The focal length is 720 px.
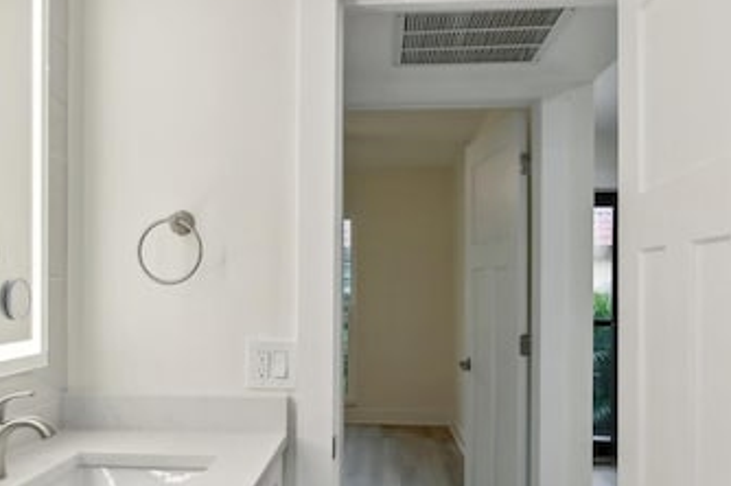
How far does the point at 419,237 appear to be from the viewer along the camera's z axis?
660 cm

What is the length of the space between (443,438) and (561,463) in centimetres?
347

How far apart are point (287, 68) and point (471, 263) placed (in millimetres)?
2162

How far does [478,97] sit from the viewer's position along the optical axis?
2762 mm

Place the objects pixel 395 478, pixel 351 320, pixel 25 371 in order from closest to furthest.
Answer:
pixel 25 371 → pixel 395 478 → pixel 351 320

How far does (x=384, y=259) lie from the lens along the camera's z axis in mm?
6595

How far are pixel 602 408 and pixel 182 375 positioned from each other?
15.3ft

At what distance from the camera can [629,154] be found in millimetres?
1648

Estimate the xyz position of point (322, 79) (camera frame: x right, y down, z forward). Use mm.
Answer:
(-106, -393, 1744)

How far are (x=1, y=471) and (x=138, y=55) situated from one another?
103 centimetres

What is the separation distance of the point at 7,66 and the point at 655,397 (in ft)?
4.97

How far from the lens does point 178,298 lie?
1.77 meters

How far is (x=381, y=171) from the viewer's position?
21.6 ft

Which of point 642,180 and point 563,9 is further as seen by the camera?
point 563,9

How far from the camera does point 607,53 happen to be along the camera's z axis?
2562mm

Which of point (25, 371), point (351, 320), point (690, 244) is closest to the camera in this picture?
point (690, 244)

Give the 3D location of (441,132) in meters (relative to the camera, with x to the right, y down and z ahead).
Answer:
(0.50, -0.75, 4.97)

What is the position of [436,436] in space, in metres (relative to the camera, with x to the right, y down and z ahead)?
(0.59, 1.64, 6.13)

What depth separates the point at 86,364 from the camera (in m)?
1.77

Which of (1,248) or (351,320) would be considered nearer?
(1,248)

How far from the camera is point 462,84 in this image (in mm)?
2739

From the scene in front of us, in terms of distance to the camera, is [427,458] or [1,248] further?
[427,458]

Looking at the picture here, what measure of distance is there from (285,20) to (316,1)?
0.30 ft
